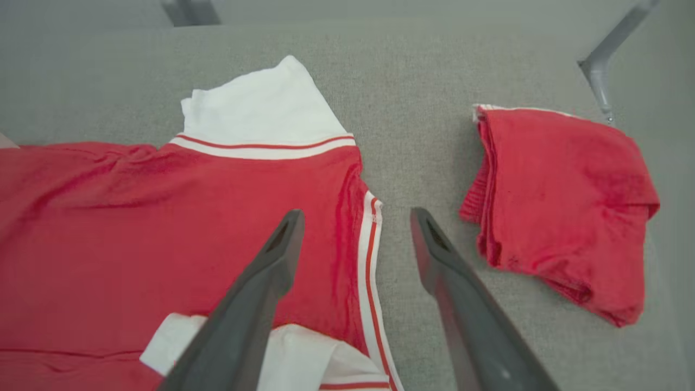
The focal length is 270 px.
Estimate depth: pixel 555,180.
The distance from the camera to pixel 555,180 comes out to 0.189 m.
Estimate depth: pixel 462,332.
The distance from the camera to pixel 462,332 comes out to 0.064 m.
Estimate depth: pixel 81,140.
The distance from the camera to pixel 81,140 comes out to 0.248 m.
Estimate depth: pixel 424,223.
The distance from the camera to pixel 424,223 comes out to 0.095 m.
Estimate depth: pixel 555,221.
The distance from the camera to pixel 555,221 comes out to 0.184 m.
